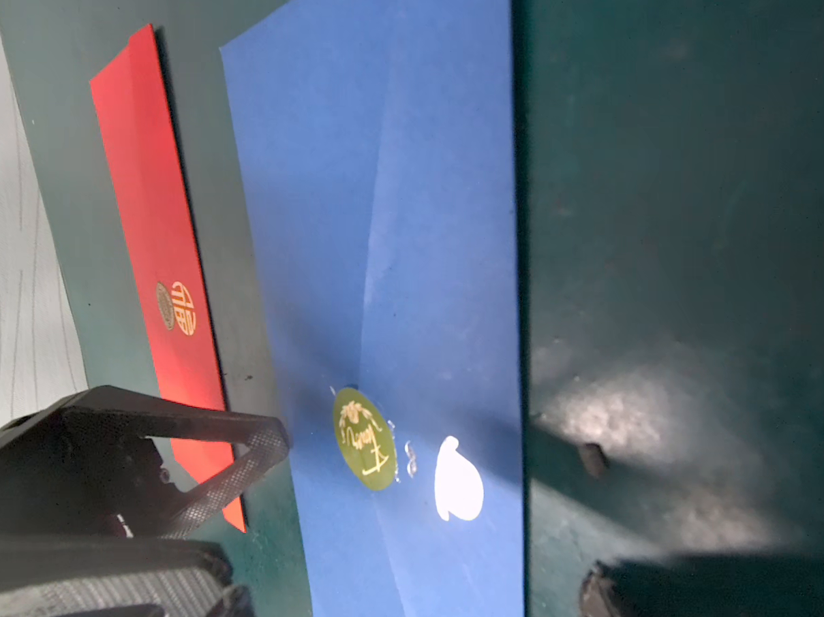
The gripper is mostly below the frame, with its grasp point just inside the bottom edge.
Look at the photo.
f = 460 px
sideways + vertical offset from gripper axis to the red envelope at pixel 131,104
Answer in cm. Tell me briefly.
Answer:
Go 13.4 centimeters to the left and 9.0 centimeters up.
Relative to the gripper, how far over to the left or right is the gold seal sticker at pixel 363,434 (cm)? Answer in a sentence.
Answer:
With respect to the gripper tips, the lateral displacement of the gold seal sticker at pixel 363,434 is 1.4 centimeters to the left.
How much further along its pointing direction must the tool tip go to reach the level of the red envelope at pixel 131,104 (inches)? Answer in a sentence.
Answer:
The along-axis distance from the fingertips to the red envelope at pixel 131,104 works out to 7.1 inches.
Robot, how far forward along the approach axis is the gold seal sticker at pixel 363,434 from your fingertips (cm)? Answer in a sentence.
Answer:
Depth-wise, along the approach, the gold seal sticker at pixel 363,434 lies in front of the fingers by 5.4 centimeters.
